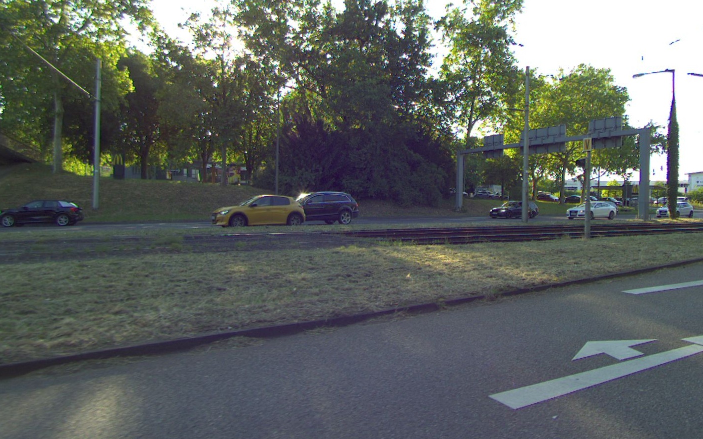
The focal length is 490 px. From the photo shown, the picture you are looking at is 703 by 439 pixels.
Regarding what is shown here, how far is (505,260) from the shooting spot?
1006 centimetres

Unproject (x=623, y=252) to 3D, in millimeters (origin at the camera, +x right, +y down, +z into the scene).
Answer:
(6504, 770, 11639)

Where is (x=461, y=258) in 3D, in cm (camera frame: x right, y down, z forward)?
(235, 79, 1041)

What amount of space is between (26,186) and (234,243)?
99.8 ft

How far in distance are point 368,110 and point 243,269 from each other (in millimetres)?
37401

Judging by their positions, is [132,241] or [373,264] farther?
[132,241]

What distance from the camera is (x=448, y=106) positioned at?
151 ft

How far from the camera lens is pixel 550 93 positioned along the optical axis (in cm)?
5495

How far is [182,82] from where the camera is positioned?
116 ft

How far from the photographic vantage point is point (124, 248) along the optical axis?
11.2 metres

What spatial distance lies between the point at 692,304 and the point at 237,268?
23.3 feet

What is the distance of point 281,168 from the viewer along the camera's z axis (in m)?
42.5

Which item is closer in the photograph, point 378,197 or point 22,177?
point 22,177

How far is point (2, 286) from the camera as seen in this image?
7.03 m

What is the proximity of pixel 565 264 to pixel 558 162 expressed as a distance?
6003 centimetres

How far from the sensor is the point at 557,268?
9.00 meters

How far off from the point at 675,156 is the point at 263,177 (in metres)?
31.4

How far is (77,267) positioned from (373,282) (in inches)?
195

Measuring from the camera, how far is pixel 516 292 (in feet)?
24.3

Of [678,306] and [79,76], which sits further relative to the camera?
[79,76]

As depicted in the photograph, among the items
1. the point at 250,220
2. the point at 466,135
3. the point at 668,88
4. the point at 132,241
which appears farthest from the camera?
the point at 466,135

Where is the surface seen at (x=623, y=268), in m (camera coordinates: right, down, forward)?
(5.41, 0.93, 9.71)

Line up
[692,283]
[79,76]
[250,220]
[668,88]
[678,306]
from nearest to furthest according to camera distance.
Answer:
[678,306]
[692,283]
[250,220]
[668,88]
[79,76]
